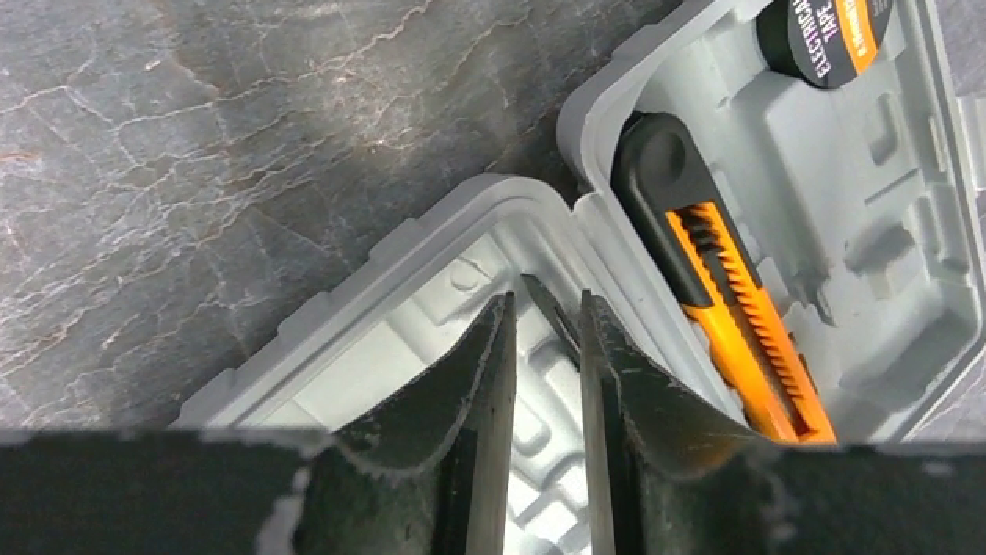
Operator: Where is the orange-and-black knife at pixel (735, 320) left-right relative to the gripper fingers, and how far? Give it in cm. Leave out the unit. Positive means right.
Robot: +5.6
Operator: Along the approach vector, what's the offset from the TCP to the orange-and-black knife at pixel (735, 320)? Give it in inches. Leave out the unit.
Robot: 1.1
